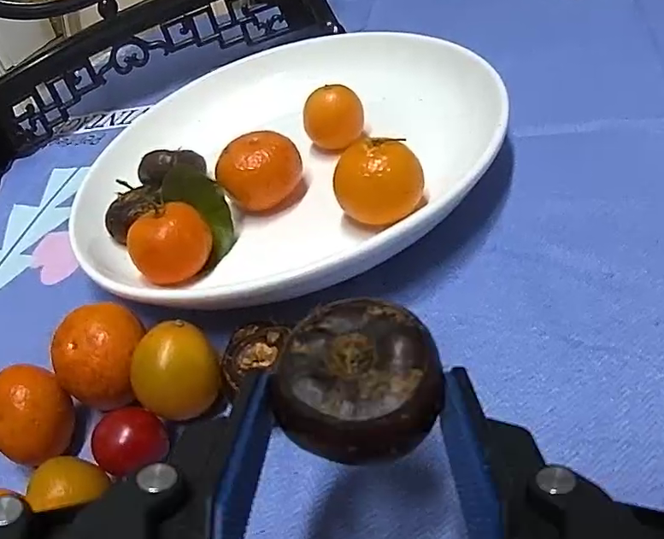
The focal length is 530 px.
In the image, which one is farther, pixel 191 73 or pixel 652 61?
pixel 191 73

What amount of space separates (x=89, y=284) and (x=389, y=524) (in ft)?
0.729

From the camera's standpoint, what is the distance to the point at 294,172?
26.3 cm

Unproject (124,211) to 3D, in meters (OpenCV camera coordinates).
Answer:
(-0.114, -0.031, 0.272)

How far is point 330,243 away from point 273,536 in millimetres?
133

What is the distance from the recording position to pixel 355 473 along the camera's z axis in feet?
0.559

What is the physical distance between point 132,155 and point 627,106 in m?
0.321

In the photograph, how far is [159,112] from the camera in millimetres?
356

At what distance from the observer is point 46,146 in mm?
476

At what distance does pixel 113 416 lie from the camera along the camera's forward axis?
0.185 meters

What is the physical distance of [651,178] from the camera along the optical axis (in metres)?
0.221

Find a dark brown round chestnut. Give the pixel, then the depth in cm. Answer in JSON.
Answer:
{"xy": [355, 391], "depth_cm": 11.3}

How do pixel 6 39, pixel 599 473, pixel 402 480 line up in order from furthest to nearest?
pixel 6 39
pixel 402 480
pixel 599 473

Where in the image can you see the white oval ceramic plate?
(464, 149)

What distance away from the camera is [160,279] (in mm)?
238

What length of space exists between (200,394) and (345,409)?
0.095 m

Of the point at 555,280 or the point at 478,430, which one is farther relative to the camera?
the point at 555,280

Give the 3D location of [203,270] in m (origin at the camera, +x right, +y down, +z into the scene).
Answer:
(-0.063, 0.001, 0.253)

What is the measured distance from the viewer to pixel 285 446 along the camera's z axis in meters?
0.185
